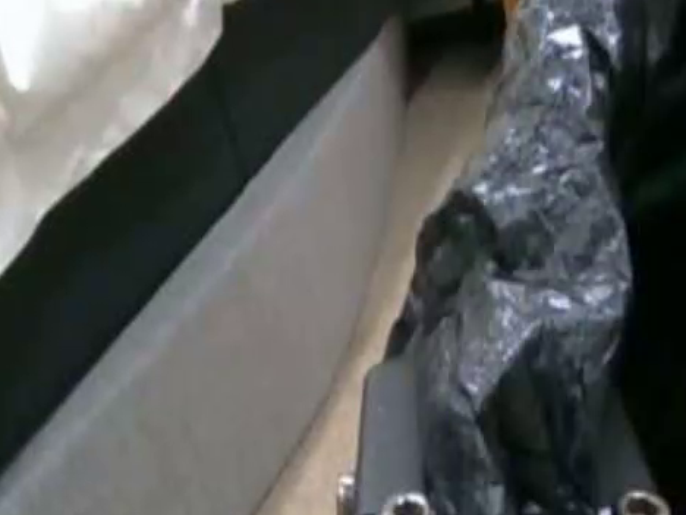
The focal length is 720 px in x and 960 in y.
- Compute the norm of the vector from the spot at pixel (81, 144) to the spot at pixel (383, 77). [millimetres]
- 646mm
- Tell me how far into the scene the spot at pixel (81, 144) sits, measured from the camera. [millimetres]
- 484mm
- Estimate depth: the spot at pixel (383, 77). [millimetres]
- 1072mm
